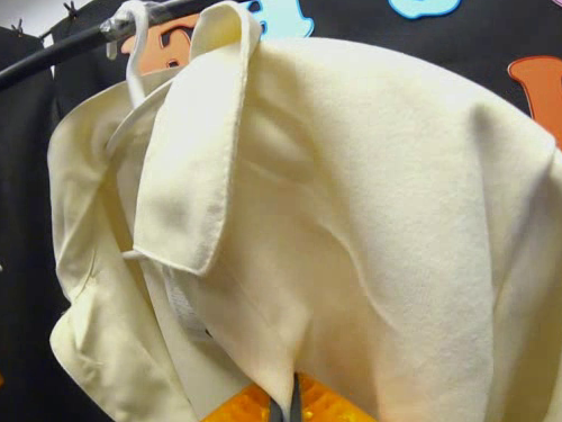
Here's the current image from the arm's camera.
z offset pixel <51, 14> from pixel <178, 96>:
35.9 in.
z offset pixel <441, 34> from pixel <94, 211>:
17.3 in.
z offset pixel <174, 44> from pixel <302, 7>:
5.0 in.
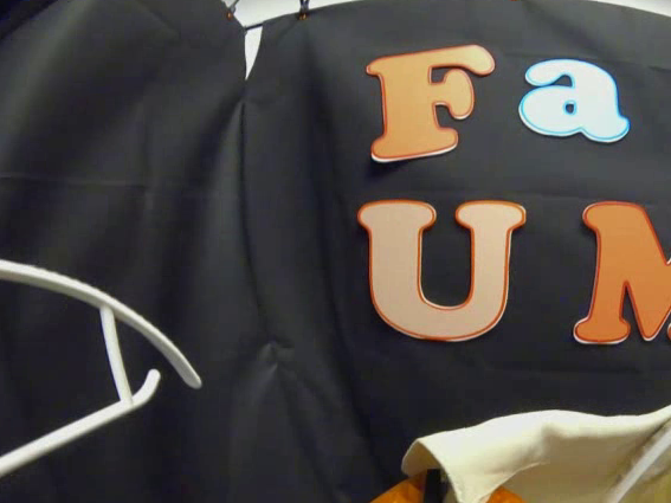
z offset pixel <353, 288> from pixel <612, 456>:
31.1 in.
